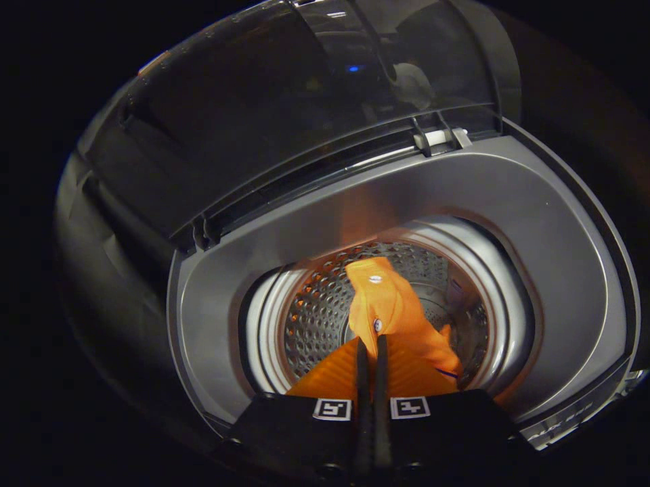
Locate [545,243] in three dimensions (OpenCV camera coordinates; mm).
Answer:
(146, -3, 94)

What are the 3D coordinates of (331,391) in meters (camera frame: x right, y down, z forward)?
(-0.002, 0.075, 0.078)

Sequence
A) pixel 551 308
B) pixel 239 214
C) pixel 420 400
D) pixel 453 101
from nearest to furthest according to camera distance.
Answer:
pixel 420 400, pixel 551 308, pixel 453 101, pixel 239 214

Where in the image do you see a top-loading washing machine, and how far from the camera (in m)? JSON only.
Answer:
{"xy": [529, 223], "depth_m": 0.107}

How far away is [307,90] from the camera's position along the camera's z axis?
0.119 meters

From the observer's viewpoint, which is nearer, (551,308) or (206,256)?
(551,308)

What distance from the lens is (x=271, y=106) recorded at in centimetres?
12.8

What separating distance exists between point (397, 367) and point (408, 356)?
1.4 cm

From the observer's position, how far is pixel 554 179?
0.077 m

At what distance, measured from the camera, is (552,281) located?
86 millimetres

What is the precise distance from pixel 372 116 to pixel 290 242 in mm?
142

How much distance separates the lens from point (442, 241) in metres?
0.183

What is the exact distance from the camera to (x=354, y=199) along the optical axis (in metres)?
0.166

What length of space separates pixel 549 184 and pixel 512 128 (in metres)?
0.068

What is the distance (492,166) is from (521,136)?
0.045 metres

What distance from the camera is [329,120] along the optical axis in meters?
0.140

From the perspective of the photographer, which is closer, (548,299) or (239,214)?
(548,299)

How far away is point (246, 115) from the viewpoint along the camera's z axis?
131 mm
